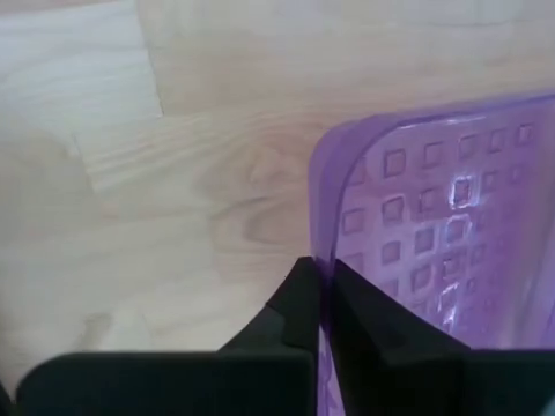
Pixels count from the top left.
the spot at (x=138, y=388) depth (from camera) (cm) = 3.7
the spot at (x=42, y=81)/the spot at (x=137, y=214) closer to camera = spot at (x=42, y=81)
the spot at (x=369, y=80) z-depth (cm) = 17.3
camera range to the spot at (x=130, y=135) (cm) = 16.5
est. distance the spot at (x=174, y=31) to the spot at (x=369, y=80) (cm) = 8.8
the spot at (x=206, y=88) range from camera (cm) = 16.3
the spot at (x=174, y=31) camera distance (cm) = 15.4
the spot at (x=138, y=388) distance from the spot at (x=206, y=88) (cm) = 14.6
